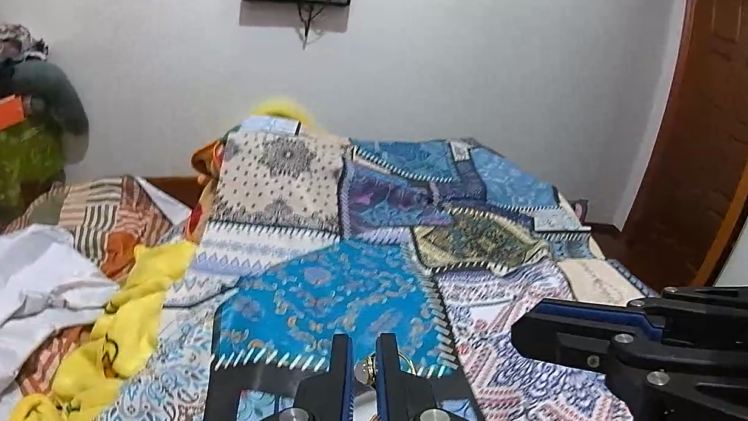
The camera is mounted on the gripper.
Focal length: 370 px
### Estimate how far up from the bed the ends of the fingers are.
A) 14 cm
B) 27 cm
A

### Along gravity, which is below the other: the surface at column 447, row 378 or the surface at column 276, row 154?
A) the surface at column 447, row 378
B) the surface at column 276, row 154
A

